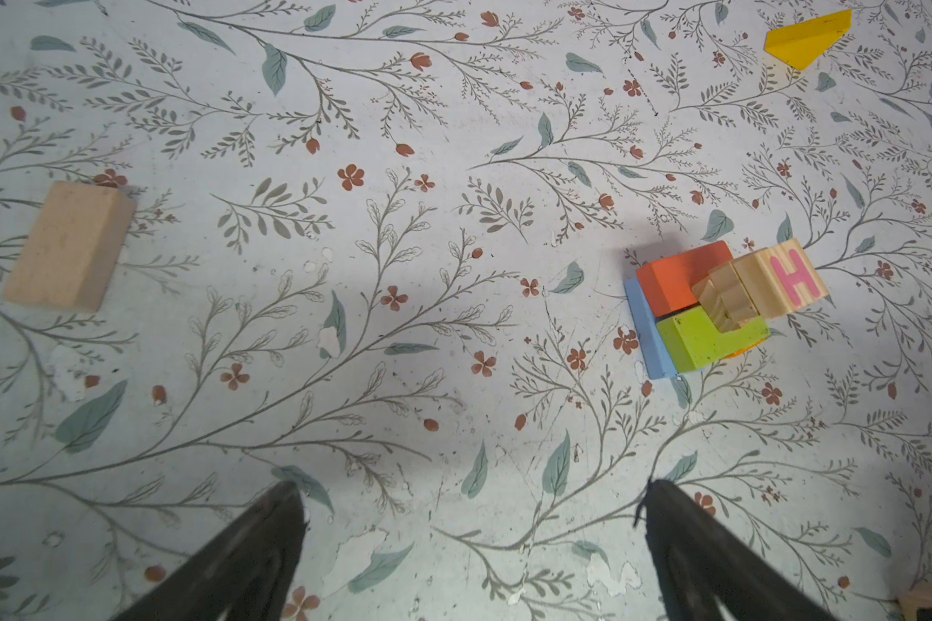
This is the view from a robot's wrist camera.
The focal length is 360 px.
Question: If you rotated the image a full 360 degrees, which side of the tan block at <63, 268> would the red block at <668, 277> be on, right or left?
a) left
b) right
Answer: b

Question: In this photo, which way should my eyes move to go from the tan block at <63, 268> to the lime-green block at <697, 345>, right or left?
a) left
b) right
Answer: b

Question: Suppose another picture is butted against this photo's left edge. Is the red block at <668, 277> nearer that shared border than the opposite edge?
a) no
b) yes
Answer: a

